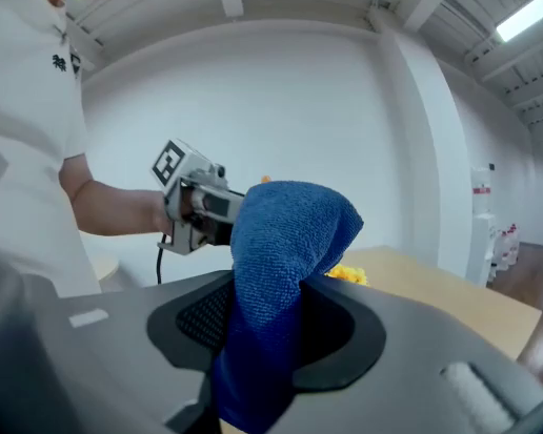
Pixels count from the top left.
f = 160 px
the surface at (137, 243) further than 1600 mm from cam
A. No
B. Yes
A
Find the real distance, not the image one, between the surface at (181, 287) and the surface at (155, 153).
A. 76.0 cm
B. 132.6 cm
B
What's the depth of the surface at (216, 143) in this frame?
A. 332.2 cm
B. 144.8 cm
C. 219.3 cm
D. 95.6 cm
D
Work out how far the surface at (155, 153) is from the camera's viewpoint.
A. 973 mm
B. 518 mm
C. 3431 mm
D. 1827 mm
A
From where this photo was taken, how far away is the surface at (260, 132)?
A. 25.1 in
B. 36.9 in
B
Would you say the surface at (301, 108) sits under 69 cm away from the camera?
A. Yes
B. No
B
